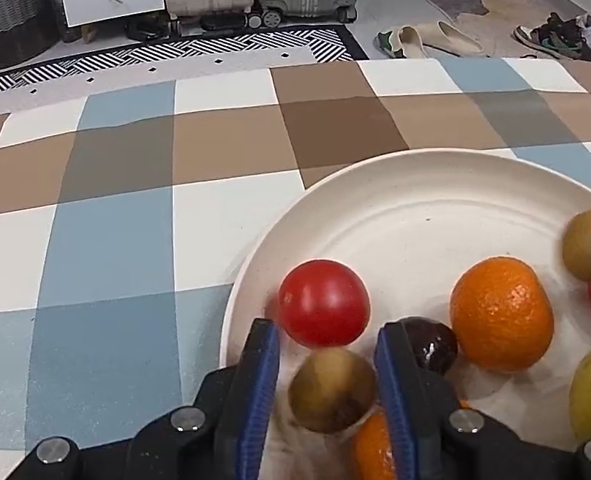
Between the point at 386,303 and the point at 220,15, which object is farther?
the point at 220,15

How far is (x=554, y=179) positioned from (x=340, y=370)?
0.174 m

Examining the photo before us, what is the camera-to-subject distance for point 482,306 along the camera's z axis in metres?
0.158

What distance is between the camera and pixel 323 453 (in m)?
0.157

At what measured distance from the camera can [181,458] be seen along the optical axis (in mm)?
71

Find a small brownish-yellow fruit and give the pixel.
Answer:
(332, 388)

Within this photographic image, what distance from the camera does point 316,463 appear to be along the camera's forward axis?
0.153 metres

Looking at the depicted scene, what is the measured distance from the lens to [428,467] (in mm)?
69

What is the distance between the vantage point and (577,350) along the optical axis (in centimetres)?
17.9

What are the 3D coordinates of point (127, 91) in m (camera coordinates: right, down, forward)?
(-0.137, -0.118, 0.333)

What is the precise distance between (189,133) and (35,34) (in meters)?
1.708

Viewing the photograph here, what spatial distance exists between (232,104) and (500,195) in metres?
0.196

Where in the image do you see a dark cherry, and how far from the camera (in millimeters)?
(431, 341), 160 millimeters

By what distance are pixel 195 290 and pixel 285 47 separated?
1387 millimetres

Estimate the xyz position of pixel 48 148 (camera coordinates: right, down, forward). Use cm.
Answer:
(-18.0, -6.4, 28.7)

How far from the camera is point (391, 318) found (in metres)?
0.194

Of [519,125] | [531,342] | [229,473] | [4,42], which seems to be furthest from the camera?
[4,42]

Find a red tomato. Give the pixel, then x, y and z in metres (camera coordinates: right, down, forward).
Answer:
(324, 301), at (0.011, 0.023, 0.168)

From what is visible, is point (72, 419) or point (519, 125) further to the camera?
point (519, 125)

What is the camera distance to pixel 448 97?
0.320 meters

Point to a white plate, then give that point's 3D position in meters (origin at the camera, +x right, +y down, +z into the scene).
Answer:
[413,198], at (0.061, -0.021, 0.229)
